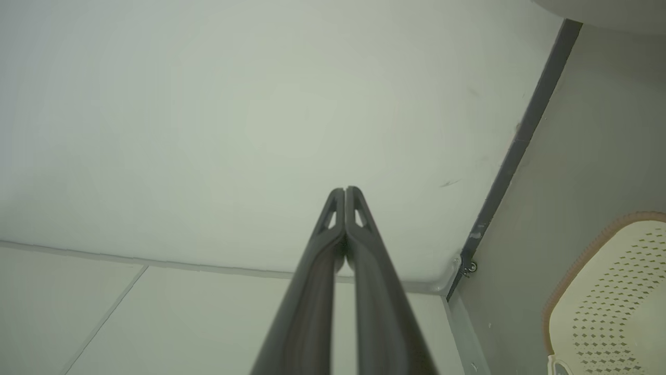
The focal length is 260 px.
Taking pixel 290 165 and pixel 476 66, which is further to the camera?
pixel 290 165

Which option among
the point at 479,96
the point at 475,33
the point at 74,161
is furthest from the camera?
the point at 74,161

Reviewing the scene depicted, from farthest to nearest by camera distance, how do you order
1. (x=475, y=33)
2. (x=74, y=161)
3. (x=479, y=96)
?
(x=74, y=161), (x=479, y=96), (x=475, y=33)

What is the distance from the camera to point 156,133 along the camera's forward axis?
2.403 ft

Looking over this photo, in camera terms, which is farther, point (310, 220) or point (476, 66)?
point (310, 220)

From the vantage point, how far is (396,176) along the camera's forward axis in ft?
2.653

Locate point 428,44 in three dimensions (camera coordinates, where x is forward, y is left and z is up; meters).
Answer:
(0.591, -0.220, 0.380)

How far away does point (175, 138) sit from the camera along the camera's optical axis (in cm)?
74.2

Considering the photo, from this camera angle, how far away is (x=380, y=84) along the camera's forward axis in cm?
64.9

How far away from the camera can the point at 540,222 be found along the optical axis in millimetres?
679

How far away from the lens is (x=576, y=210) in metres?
0.576

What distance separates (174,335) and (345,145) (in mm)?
829

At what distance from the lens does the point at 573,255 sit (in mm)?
574

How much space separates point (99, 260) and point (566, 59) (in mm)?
1682

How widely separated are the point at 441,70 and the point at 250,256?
0.902 m

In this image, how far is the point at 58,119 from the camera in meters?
0.708

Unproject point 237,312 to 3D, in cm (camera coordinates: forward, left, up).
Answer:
(93.2, 35.2, -38.4)

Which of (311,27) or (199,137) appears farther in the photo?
(199,137)

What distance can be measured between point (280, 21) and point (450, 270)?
989 millimetres

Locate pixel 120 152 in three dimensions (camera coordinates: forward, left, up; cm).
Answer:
(77.3, 65.5, 16.7)

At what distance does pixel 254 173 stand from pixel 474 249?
2.779 feet

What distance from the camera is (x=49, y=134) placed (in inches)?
28.97

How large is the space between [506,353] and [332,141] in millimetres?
836
